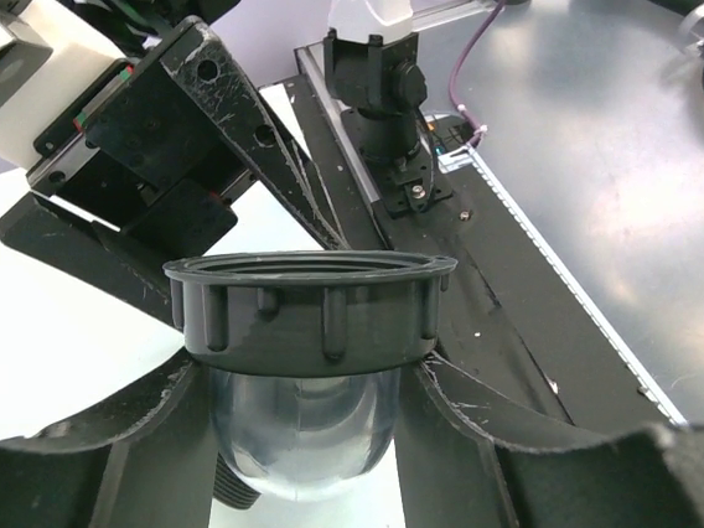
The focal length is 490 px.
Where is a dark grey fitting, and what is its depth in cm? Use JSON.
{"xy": [325, 314], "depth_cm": 9.3}
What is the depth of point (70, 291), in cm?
51.3
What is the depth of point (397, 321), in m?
0.10
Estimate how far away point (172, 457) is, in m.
0.09
